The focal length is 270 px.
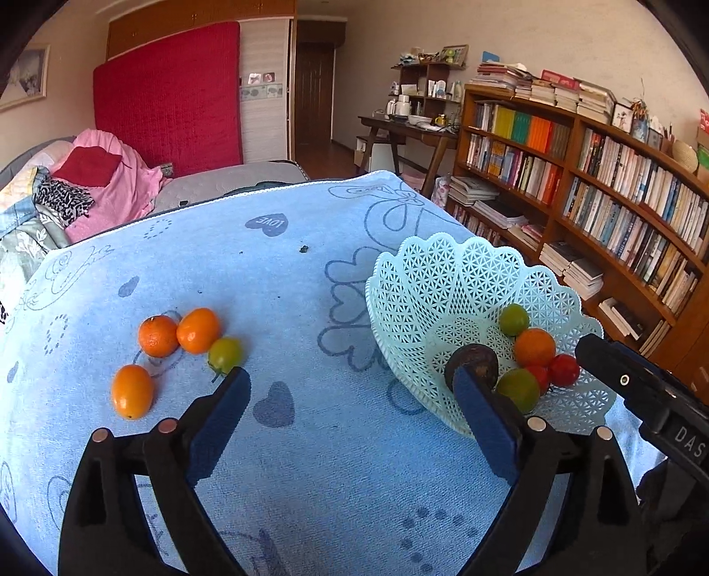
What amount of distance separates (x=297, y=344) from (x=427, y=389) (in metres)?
0.117

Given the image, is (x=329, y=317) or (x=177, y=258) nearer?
(x=329, y=317)

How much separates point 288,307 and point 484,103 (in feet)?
5.872

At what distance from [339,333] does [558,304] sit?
0.714 feet

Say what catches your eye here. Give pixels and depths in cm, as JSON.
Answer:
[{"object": "blue towel-covered table", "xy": [275, 275], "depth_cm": 28.7}, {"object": "desk", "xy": [408, 129], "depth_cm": 162.7}, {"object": "small green tomato", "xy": [225, 353], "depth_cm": 18.3}, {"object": "pale green lattice basket", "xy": [443, 284], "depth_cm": 25.2}]

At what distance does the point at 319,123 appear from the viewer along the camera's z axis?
4604 millimetres

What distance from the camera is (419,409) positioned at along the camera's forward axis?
179 mm

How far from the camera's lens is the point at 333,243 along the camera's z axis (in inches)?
13.15

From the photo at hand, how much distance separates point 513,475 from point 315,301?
0.224 m

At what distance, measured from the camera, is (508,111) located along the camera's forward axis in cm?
112.7

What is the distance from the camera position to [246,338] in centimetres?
22.2

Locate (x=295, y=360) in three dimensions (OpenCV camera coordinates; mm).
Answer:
(-44, 54, 209)

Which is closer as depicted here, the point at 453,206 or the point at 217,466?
the point at 217,466

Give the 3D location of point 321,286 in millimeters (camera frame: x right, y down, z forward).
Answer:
(-31, -7, 276)

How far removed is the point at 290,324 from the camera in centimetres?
23.6

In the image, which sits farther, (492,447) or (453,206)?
(453,206)

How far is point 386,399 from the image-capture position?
0.609 ft

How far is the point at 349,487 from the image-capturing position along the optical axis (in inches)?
5.41
